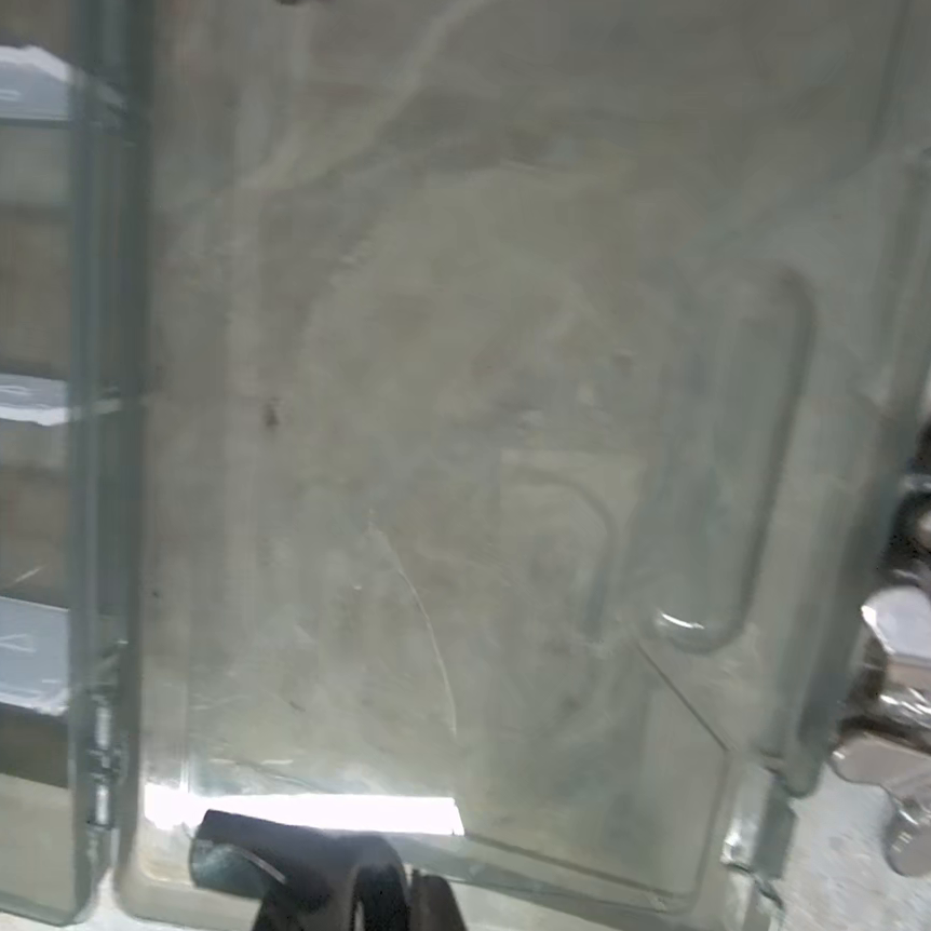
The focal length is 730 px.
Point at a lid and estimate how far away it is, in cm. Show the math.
Pixel: (572, 90)
Edge pixels: (153, 295), (916, 410)
Apparent size = √((916 − 153)² + (410 − 295)²) = 772 px
Actual size ≈ 21.6 cm
Depth = focal length × actual size ÷ apparent size = 730 × 21.6 ÷ 772 = 20.4 cm
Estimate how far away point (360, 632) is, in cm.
23.6
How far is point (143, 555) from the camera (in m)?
0.247
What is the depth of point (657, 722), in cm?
22.3
